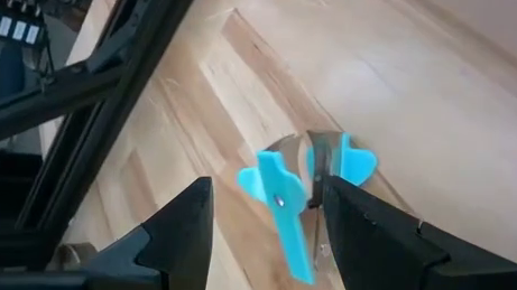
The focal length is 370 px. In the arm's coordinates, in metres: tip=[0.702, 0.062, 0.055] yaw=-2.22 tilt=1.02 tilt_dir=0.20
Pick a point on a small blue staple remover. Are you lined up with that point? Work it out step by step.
Small blue staple remover: pixel (294, 202)
Going straight down, the gripper lands at: (312, 199)
Offset right in the picture ≈ -0.007 m
Offset up in the picture ≈ 0.000 m
Picture right, in the arm's axes = (cos(yaw), sin(yaw)) = (cos(-2.22), sin(-2.22)) = (-0.605, -0.797)
Picture up, in the arm's axes = (-sin(yaw), cos(yaw)) = (0.797, -0.605)
Move = offset right × picture right + offset up × picture up = -0.007 × (-0.605, -0.797) + 0.000 × (0.797, -0.605) = (0.004, 0.006) m
Goal = tip + move = (0.702, 0.062) + (0.004, 0.006) = (0.706, 0.068) m
Length of the move = √(0.004² + 0.006²) = 0.007 m
Lined up (within 0.02 m)? 0.007 < 0.02, so yes
